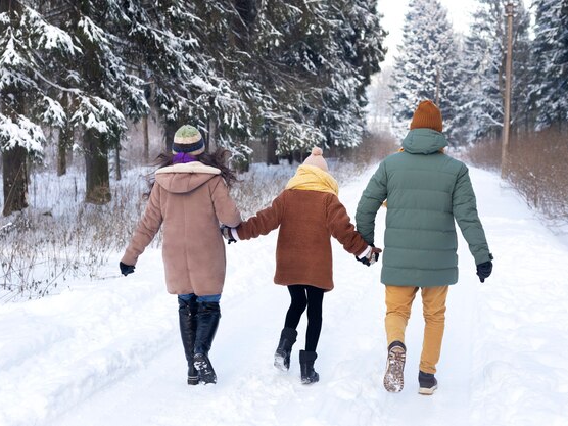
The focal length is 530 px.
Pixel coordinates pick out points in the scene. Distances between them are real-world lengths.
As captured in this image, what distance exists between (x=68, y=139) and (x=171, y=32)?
3.40m

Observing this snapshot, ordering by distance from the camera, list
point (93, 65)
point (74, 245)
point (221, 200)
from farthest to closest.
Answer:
point (93, 65) → point (74, 245) → point (221, 200)

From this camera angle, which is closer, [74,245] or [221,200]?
[221,200]

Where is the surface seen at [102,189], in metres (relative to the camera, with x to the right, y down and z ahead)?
(-3.67, -0.48, 10.71)

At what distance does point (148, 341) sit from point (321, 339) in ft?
4.87

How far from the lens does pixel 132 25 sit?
1038 centimetres

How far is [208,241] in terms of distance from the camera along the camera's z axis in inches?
145

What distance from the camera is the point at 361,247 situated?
370 cm

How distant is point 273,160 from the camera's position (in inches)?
1013

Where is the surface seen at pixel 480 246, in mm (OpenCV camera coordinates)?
(1270, 218, 3427)

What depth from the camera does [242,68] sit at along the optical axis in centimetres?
1424

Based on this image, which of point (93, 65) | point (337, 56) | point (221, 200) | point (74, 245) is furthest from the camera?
point (337, 56)

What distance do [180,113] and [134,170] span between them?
47.0 feet

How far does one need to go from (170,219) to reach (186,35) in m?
9.18

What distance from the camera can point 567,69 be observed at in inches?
904

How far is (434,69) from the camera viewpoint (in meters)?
52.5

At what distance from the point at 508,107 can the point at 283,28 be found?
12.8 metres

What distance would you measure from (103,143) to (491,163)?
27.1 metres

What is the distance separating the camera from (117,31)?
10901mm

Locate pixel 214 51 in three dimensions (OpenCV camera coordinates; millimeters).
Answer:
(-1721, -3970, 13033)

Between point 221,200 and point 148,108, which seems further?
point 148,108

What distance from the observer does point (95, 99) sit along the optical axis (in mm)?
8847
